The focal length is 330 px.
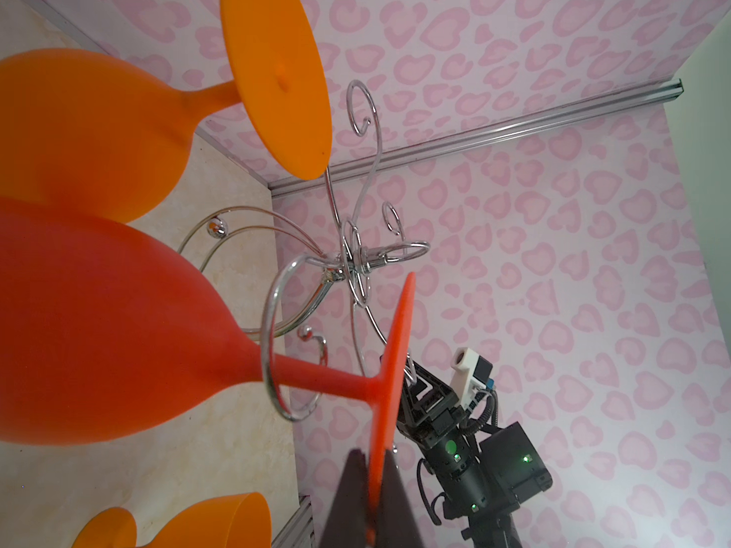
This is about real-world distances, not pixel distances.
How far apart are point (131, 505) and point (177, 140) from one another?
413 millimetres

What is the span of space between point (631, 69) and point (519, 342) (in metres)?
0.57

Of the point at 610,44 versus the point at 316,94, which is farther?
the point at 610,44

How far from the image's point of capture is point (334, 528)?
65 millimetres

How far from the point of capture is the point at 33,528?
289 millimetres

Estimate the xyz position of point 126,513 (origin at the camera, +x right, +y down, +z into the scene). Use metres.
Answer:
(-0.264, 0.248, 0.367)

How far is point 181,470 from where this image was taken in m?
0.45

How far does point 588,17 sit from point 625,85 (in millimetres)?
259

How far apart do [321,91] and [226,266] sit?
20.77 inches

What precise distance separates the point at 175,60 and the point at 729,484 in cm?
121.3

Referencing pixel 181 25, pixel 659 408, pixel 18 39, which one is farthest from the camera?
pixel 659 408

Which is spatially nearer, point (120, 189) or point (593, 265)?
point (120, 189)

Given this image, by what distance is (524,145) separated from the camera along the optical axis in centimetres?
79.7

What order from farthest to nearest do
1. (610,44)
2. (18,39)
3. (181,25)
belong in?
(610,44)
(181,25)
(18,39)

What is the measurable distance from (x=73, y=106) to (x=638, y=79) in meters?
0.96

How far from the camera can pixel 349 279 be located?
20.7 cm

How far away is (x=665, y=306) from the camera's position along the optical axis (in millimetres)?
706

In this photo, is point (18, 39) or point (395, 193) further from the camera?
point (395, 193)

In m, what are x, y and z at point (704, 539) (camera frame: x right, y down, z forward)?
(0.659, 0.482, 0.638)

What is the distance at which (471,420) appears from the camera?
445mm

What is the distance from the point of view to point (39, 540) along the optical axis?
0.29m

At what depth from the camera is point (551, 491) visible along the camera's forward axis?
704 millimetres

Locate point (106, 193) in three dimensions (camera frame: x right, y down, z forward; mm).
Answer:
(-124, -36, 161)
